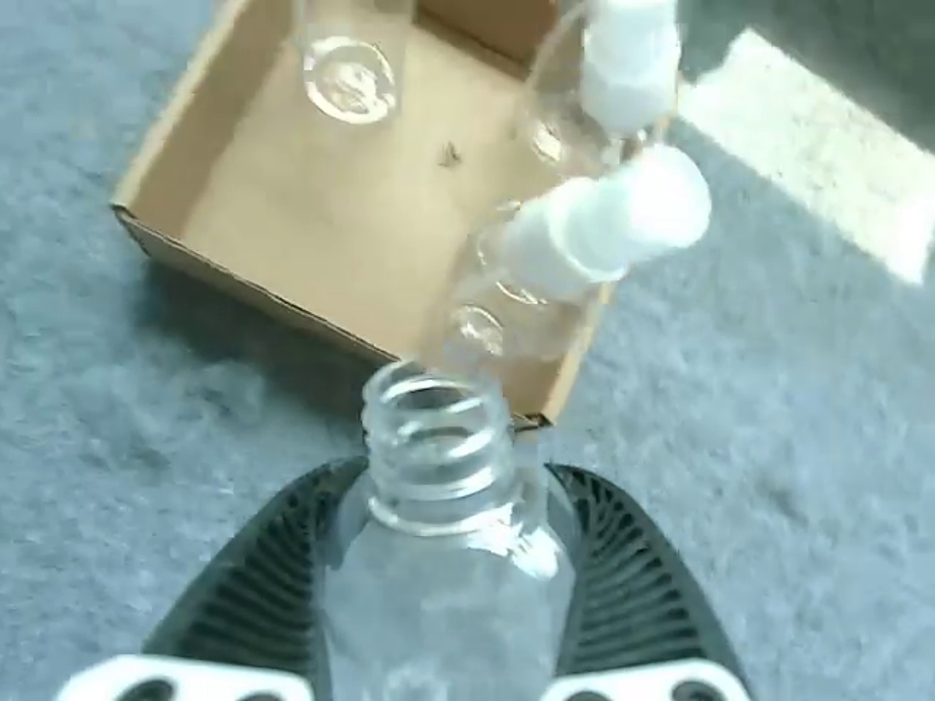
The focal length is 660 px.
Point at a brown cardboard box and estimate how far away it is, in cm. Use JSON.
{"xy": [332, 227], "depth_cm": 25.4}
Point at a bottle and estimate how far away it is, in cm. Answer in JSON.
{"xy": [352, 40], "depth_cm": 27.1}
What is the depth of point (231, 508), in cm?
22.8
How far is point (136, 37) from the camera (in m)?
0.26
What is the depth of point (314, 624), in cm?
8.6
